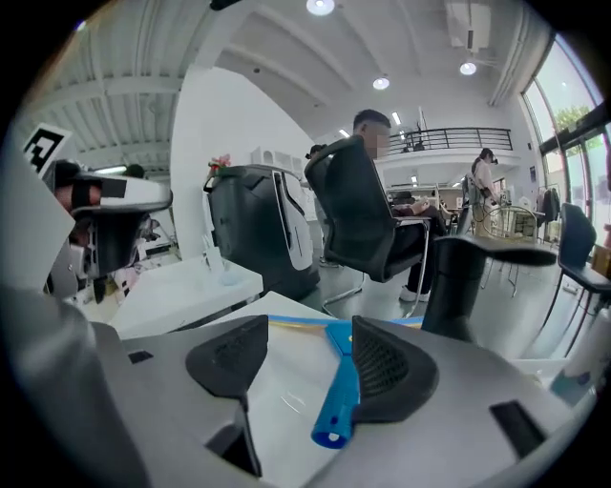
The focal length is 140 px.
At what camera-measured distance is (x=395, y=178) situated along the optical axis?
17.499 feet

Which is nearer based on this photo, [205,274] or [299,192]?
[205,274]

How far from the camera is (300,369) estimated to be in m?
0.161

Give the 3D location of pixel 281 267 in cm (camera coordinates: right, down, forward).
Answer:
(-19.9, 15.9, 105.4)

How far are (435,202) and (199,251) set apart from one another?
683.7 cm

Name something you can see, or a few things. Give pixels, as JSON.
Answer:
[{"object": "handle", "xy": [341, 399]}]

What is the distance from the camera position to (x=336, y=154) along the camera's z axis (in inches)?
21.08

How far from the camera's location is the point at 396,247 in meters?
0.666

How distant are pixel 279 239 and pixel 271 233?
0.077 metres

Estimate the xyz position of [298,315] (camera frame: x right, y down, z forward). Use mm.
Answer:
(-20, 139, 274)

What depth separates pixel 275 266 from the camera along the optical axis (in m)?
1.022

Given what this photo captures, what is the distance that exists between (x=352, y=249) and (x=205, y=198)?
0.744 meters

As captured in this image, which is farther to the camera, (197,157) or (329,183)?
(197,157)

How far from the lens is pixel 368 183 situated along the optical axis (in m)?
0.520

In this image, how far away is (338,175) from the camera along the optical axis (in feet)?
2.003

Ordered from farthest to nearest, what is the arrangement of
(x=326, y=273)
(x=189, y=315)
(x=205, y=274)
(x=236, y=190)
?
(x=326, y=273) > (x=236, y=190) > (x=205, y=274) > (x=189, y=315)

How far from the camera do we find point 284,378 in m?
0.147

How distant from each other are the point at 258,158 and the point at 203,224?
166.2cm
